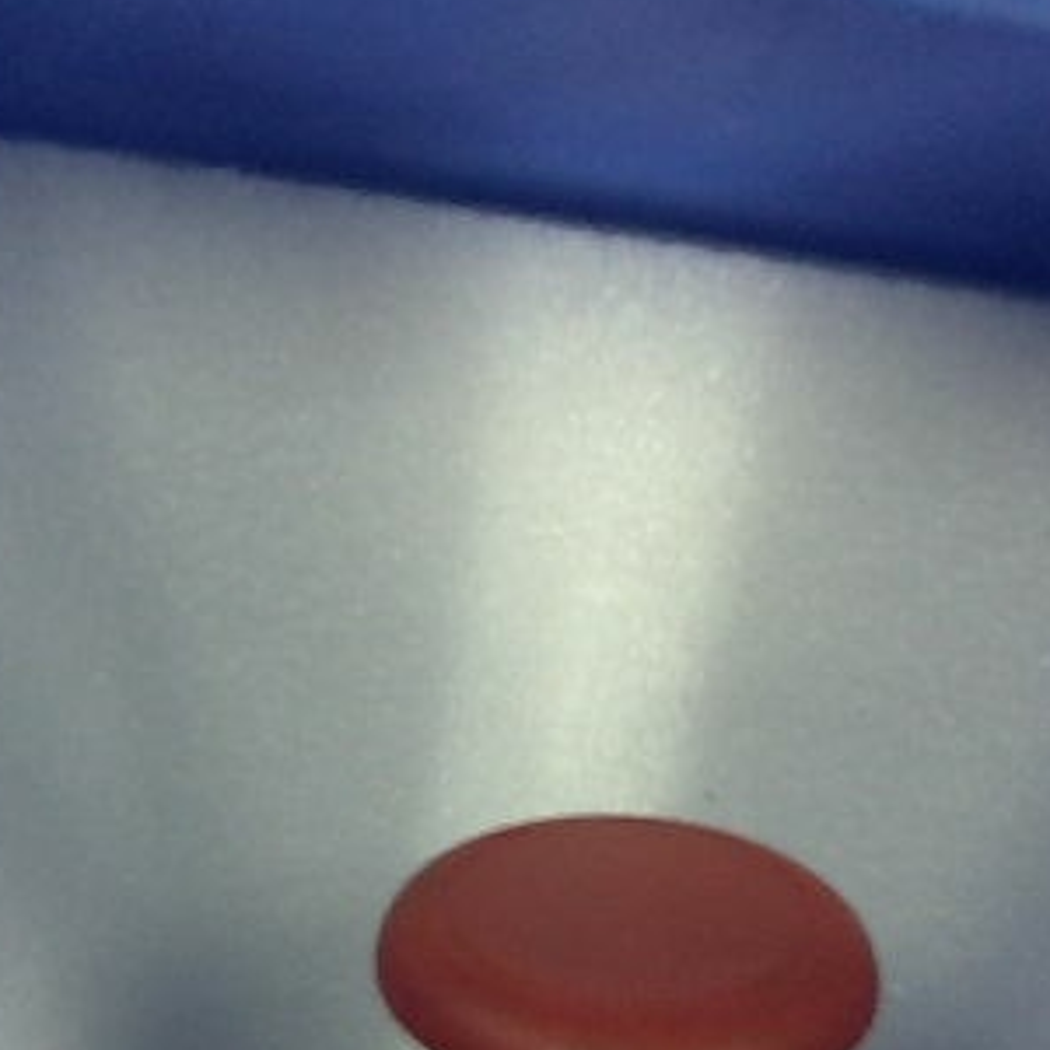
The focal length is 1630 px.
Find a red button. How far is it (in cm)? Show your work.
Location: (628, 971)
Edges: (379, 974), (876, 974)
Apparent size = 876 − 379 = 497 px
Real size ≈ 4.1 cm
Depth = focal length × real size / apparent size = 1630 × 4.1 / 497 = 13.4 cm
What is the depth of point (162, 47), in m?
0.13
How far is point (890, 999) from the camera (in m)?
0.18
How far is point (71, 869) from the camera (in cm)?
17.0
